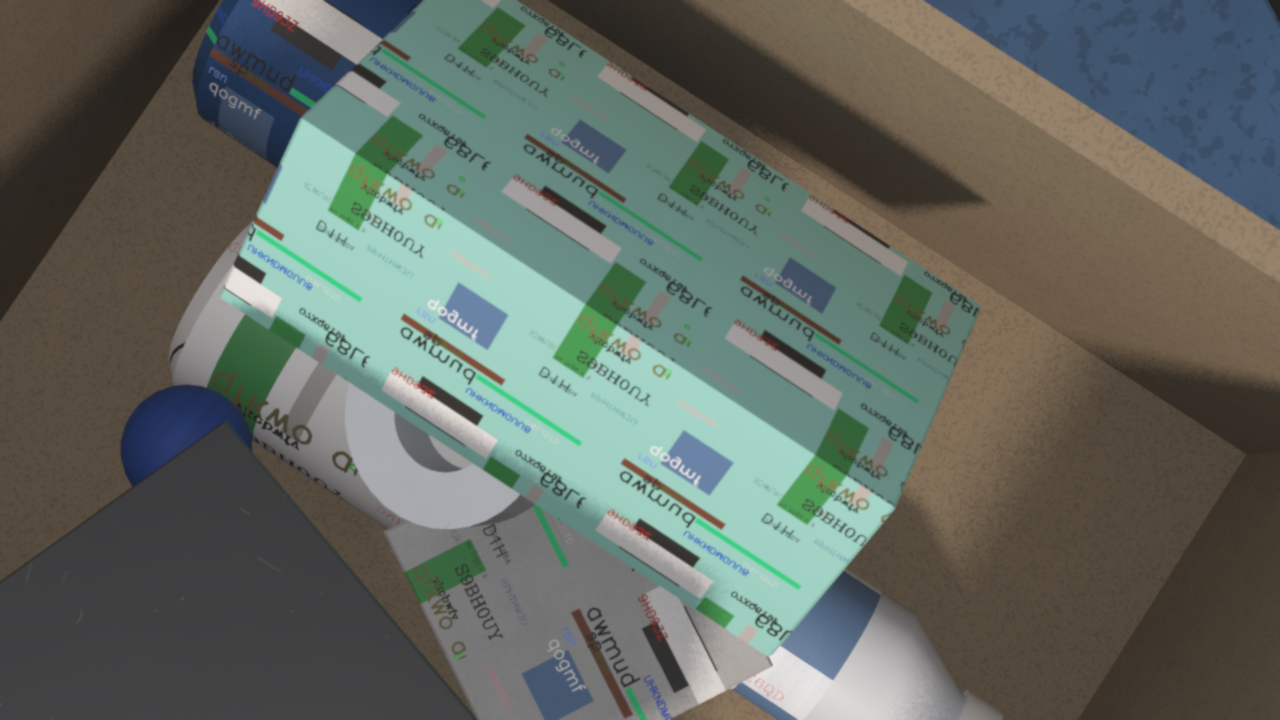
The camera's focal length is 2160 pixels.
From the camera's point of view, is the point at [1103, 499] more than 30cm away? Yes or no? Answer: Yes.
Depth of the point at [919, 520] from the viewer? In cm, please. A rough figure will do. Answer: 73cm.
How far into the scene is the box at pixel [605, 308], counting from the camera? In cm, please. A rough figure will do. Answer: 52cm.
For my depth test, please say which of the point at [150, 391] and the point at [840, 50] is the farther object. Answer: The point at [150, 391].
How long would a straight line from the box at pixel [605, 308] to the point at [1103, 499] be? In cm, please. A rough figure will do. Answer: 28cm.
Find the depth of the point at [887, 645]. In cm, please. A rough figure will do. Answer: 68cm.
